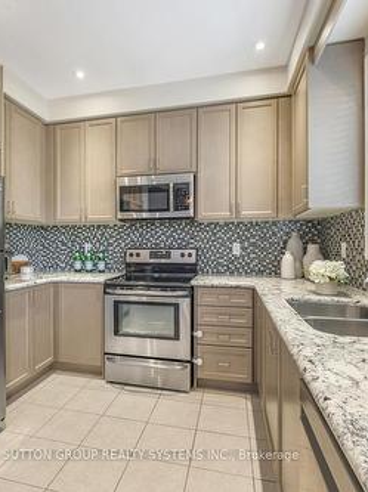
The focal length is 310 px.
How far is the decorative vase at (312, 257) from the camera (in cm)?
268.2
